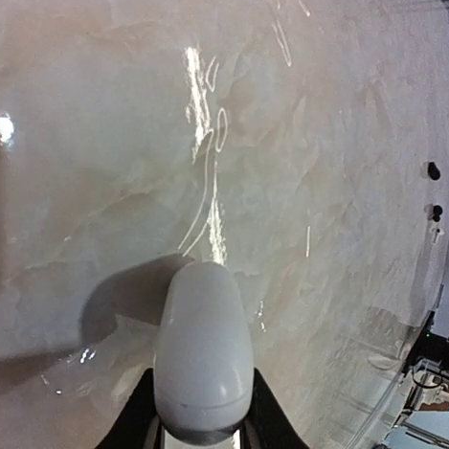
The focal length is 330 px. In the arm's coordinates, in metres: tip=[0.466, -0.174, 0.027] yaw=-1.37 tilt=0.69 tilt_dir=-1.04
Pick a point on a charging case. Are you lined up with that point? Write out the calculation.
Charging case: pixel (203, 358)
Going straight down, the gripper lands at: (147, 336)
Offset right in the image ≈ -0.010 m (measured parallel to the ground, though from here the point appears right of the landing spot)
Offset up in the image ≈ 0.025 m (measured parallel to the ground, though from here the point appears below the landing spot)
Image right, in the arm's axes = (cos(yaw), sin(yaw)) = (cos(-1.37), sin(-1.37)) = (0.199, -0.980)
Image up, in the arm's axes = (-sin(yaw), cos(yaw)) = (0.980, 0.199)
Move = offset right · image right + offset up · image up = -0.010 · (0.199, -0.980) + 0.025 · (0.980, 0.199) = (0.023, 0.015) m
Target = tip + move = (0.466, -0.174) + (0.023, 0.015) = (0.489, -0.159) m
Distance to move = √(0.023² + 0.015²) = 0.027 m
Lined up (within 0.02 m)? 0.027 ≥ 0.02, so no
